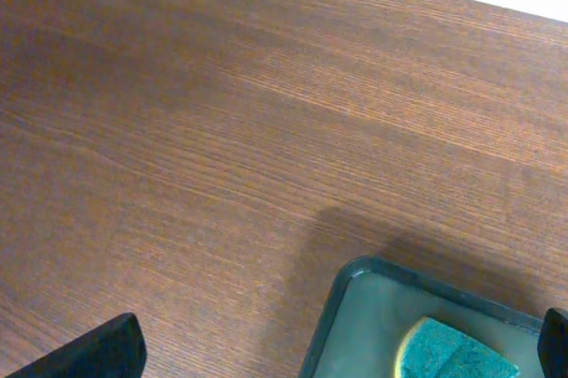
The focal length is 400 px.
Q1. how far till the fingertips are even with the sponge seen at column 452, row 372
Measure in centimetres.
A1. 11.5 centimetres

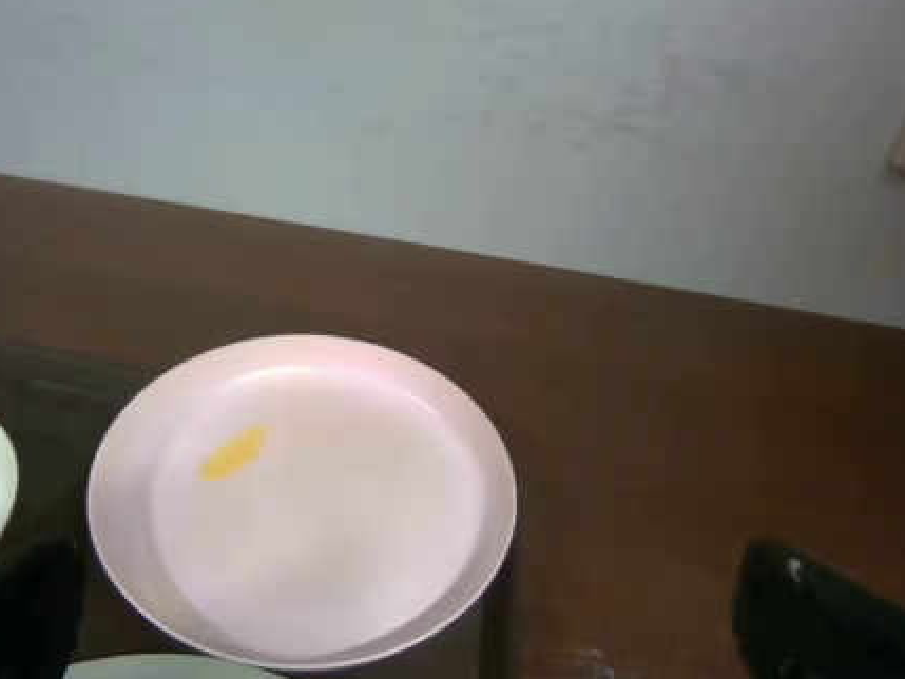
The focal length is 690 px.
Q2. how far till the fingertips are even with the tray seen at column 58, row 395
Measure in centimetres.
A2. 24.7 centimetres

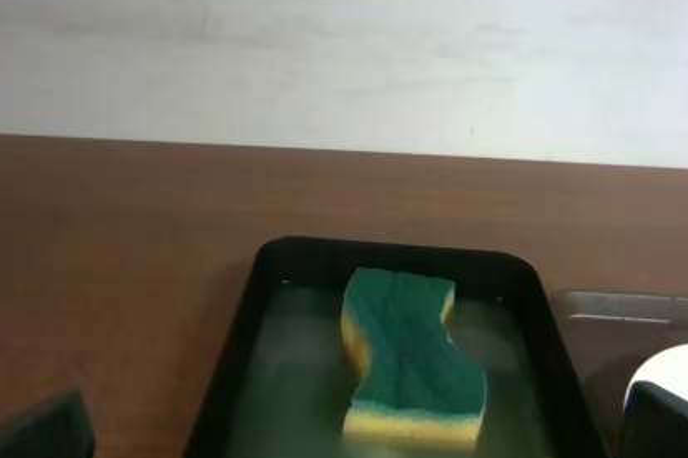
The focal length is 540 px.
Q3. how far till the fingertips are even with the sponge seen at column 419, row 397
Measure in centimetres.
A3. 13.9 centimetres

